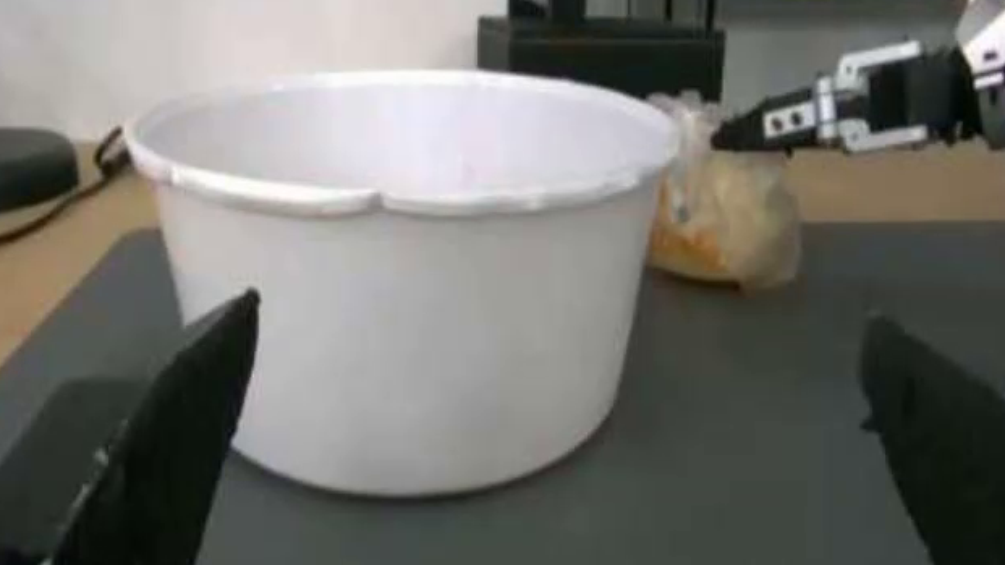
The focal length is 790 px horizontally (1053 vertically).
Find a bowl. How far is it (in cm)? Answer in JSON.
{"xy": [418, 258], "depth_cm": 24.5}
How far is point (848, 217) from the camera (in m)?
0.587
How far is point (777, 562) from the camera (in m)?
0.261
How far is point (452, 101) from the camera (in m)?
0.432
